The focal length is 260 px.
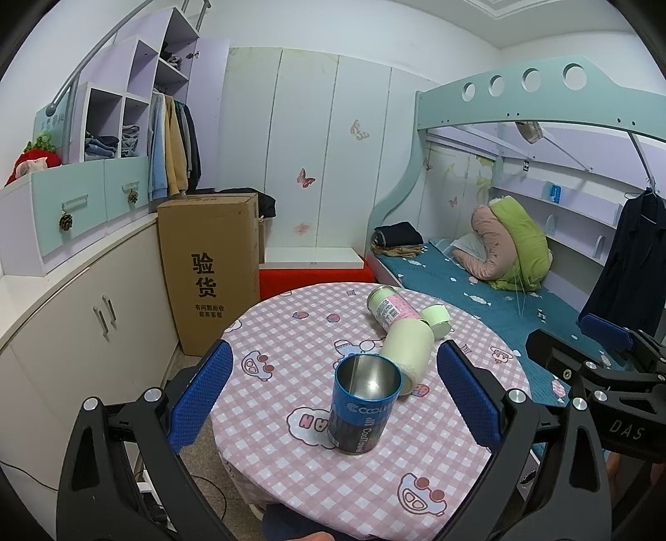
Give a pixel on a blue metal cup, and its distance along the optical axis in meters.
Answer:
[362,406], 0.212 meters

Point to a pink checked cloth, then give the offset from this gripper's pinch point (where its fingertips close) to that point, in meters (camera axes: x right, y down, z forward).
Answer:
(291, 479), offset (-0.045, 0.194, 0.082)

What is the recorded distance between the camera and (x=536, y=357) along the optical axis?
0.11 meters

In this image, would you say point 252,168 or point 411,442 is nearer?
point 411,442

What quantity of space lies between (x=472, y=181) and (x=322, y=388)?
223.1 centimetres

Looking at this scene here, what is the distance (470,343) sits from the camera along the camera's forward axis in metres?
0.46

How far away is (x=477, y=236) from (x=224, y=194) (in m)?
1.67

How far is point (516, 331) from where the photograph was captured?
3.229ft

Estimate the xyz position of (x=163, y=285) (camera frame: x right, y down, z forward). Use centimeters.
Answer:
(-83.6, 7.2, 107.2)

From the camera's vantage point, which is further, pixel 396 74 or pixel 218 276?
pixel 396 74

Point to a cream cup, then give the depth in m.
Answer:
(410, 348), 0.345 m

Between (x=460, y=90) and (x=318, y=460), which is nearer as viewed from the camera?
(x=318, y=460)

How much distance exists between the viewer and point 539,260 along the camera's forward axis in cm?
127.7

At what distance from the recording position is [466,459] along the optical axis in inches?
9.01

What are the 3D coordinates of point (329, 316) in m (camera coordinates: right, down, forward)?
(-0.008, 0.095, 0.535)

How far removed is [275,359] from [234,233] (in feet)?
2.61

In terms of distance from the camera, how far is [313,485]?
0.676 ft

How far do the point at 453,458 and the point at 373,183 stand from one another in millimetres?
1831

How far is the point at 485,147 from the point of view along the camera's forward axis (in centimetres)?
177.9

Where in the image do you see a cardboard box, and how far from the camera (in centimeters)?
(210, 266), 109.5 centimeters

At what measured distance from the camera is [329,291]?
2.083 ft
